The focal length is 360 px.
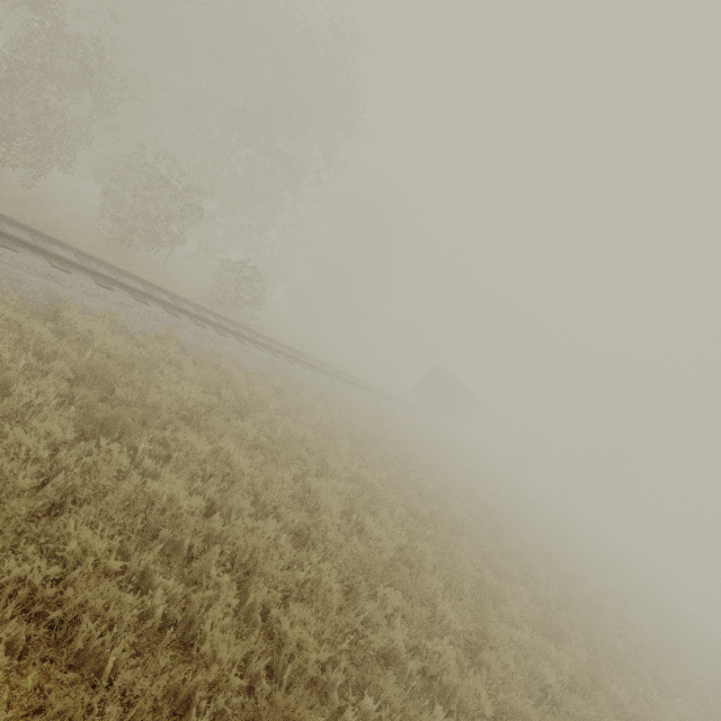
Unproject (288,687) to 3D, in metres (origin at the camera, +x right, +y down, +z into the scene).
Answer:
(-0.76, 3.48, 3.83)

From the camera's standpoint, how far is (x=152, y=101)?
1955 centimetres

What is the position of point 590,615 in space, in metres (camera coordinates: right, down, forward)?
(7.44, 8.24, 11.65)

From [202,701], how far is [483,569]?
8.35 metres

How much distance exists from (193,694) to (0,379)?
435 centimetres

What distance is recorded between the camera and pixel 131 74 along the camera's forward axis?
736 inches

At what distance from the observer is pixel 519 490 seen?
3181 cm

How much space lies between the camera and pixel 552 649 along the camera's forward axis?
7164mm

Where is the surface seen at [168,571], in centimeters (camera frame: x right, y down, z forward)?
(-221, 243, 415)

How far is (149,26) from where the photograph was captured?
58.9 feet

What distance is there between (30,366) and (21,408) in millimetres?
1414

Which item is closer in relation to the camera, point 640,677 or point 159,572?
point 159,572

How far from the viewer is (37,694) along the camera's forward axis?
263 centimetres

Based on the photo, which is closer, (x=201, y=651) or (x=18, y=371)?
(x=201, y=651)

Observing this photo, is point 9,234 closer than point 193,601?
No

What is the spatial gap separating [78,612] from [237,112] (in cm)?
2128

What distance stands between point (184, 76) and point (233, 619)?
2706 cm

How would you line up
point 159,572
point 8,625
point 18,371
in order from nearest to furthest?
point 8,625 → point 159,572 → point 18,371

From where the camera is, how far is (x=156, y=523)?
14.5 feet

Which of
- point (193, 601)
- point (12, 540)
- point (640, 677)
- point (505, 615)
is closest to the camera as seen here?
point (12, 540)

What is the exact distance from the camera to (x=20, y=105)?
11945mm

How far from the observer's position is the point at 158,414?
6184 mm
